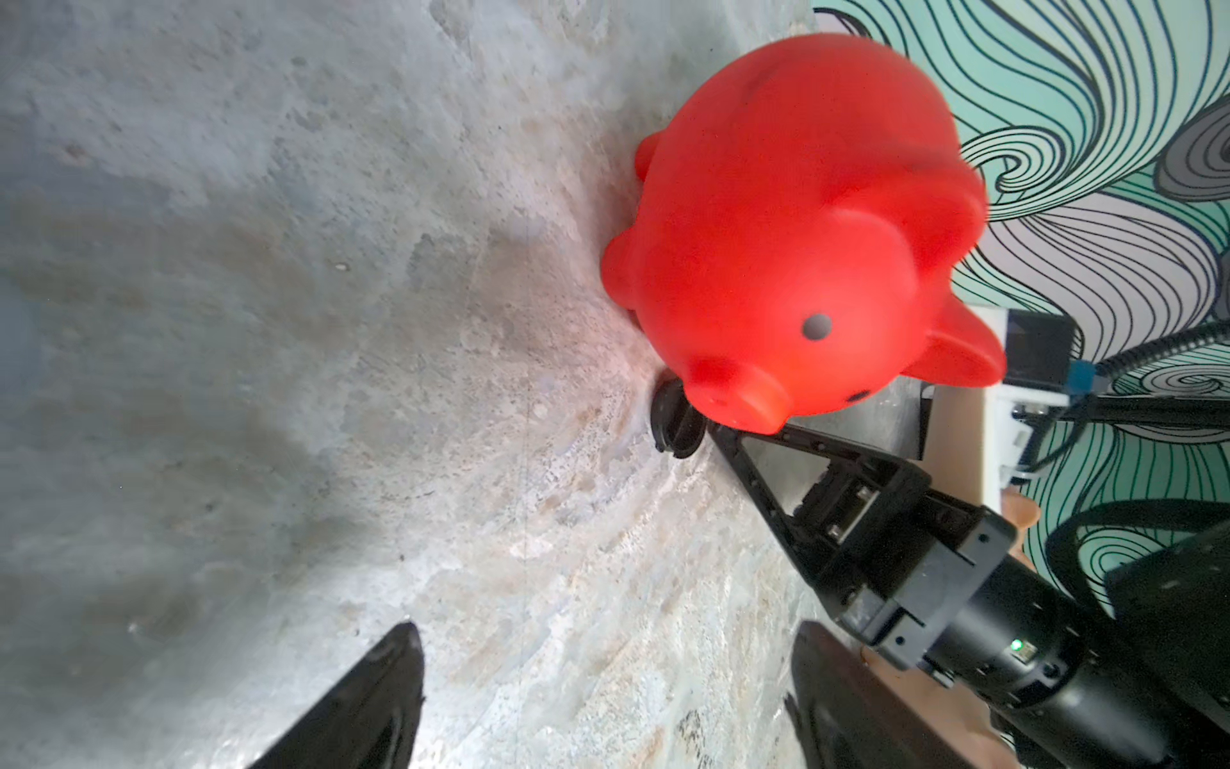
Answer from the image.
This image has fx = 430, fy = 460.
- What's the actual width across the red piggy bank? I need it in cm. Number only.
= 10.7
